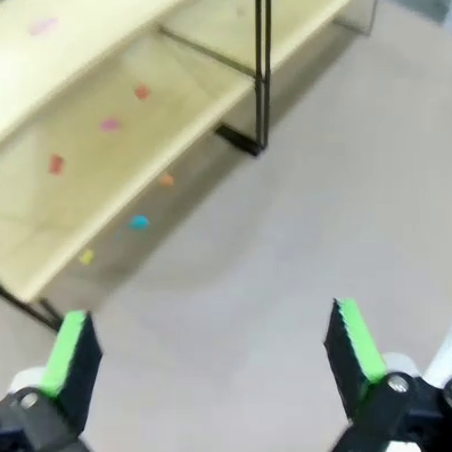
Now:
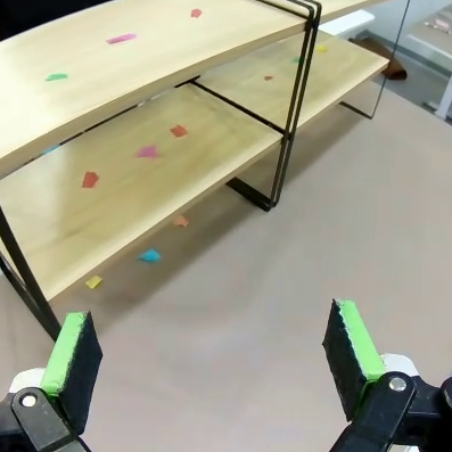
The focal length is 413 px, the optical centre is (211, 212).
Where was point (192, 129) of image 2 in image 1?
[158, 87]
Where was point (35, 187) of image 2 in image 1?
[5, 181]
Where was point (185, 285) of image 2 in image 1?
[174, 248]
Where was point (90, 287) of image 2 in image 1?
[84, 263]
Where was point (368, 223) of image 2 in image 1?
[368, 158]
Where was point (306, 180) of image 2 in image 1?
[299, 115]
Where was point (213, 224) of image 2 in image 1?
[200, 178]
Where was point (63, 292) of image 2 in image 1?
[38, 291]
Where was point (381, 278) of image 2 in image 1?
[384, 220]
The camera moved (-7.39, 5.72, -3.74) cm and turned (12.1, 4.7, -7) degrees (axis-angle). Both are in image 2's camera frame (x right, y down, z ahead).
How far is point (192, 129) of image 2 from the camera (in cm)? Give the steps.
In image 1: (158, 87)
Lens distortion: small
Without the rotation = (158, 87) rotated by (-12.1, -4.7, 7) degrees = (136, 169)
Shift in x = 136 - 192 = -56 px
Pixels from centre = 136 - 211 = -75 px
Depth = (focal length * move right - pixels from centre * move ahead) / shift = (413 * (-7.39) - (-75) * (-3.74)) / (-56) = (-3052.07 - 280.5) / (-56) = -3332.57 / (-56) = 59.5 cm
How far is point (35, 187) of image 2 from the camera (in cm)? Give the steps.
In image 1: (5, 181)
Lens distortion: too large to triangulate
Estimated depth ≈ 49.3 cm
